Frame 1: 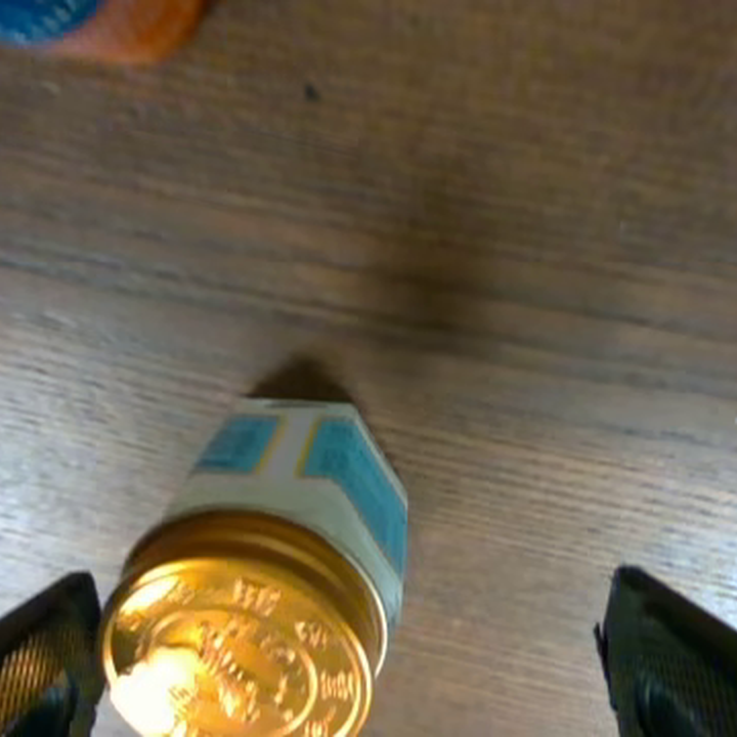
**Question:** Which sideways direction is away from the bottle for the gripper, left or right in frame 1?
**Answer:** Right

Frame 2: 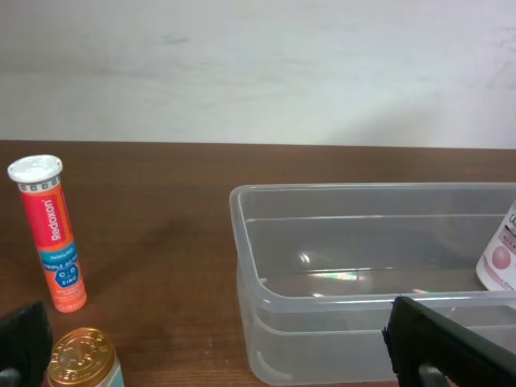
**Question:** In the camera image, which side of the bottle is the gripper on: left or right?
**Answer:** Right

